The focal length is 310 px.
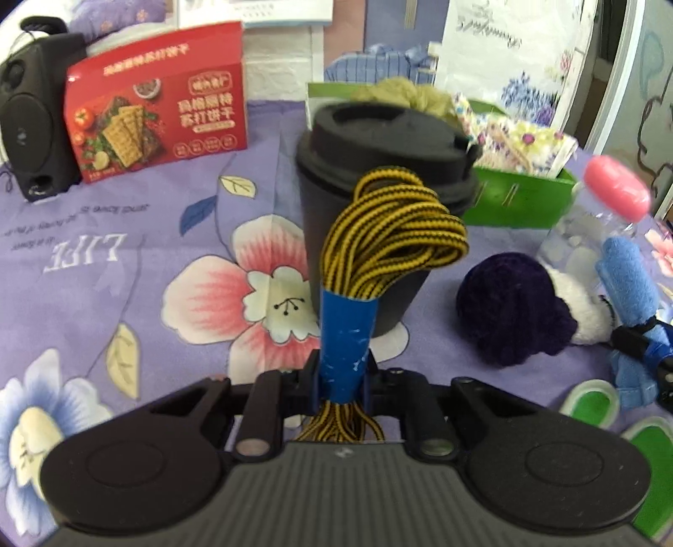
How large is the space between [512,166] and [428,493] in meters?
0.344

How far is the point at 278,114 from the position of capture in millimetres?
398

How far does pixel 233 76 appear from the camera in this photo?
0.267 meters

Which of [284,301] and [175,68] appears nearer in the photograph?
[284,301]

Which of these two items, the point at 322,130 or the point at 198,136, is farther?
the point at 198,136

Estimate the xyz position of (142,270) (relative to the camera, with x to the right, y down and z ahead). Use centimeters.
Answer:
(-15.6, -0.7, 20.2)

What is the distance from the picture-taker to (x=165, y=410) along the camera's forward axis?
0.230 feet

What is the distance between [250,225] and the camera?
24.4cm

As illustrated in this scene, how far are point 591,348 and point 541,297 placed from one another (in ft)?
0.346

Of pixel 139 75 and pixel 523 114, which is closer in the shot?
pixel 139 75

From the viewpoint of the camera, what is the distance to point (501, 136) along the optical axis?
29.9 cm

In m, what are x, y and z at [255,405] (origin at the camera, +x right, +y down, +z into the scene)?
(-0.024, 0.034, 0.077)

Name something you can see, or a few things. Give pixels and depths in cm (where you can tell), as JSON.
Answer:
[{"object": "floral purple cloth", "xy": [127, 252], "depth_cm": 21.2}, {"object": "green box", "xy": [517, 202], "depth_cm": 26.4}, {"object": "black lidded cup", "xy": [378, 144], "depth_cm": 10.7}, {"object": "red cracker box", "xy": [155, 102], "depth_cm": 25.5}, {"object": "dark purple fuzzy ball", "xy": [512, 306], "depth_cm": 15.9}, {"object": "black speaker", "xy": [29, 112]}]

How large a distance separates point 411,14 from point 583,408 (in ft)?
1.597

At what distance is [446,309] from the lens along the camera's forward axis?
8.38 inches

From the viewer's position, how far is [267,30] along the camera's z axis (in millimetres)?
319

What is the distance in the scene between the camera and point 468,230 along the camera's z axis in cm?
28.0

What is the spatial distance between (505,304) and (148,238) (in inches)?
10.58
